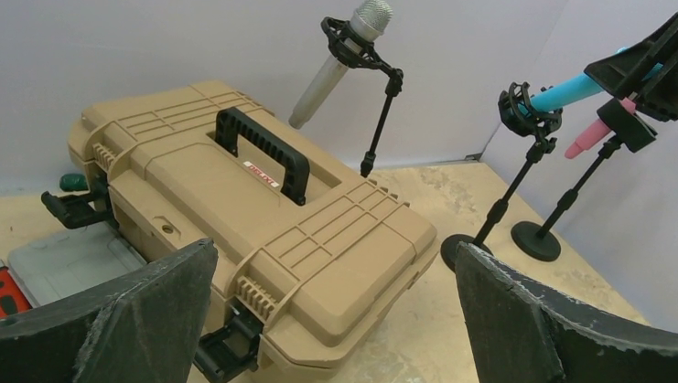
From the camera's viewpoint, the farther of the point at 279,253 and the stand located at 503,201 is the stand located at 503,201.
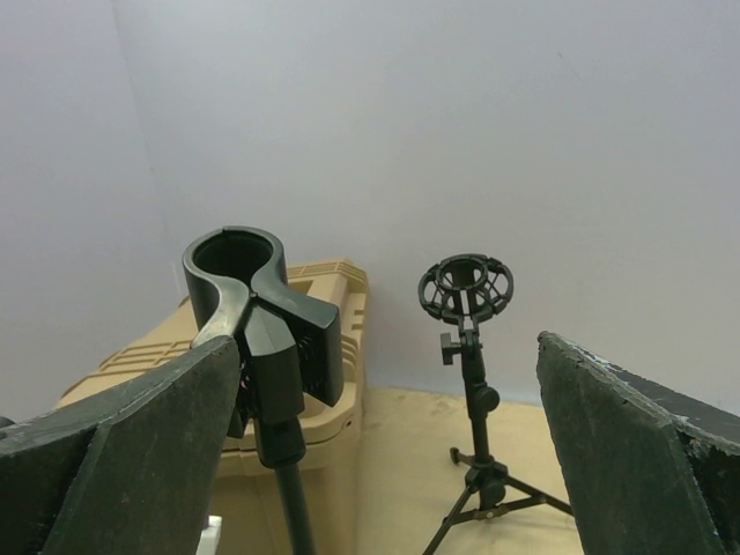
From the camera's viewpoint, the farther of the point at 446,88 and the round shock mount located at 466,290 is the point at 446,88.
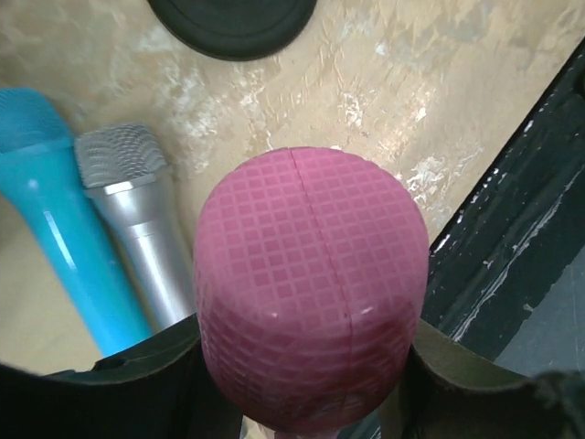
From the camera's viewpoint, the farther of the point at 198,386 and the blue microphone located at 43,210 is the blue microphone located at 43,210.
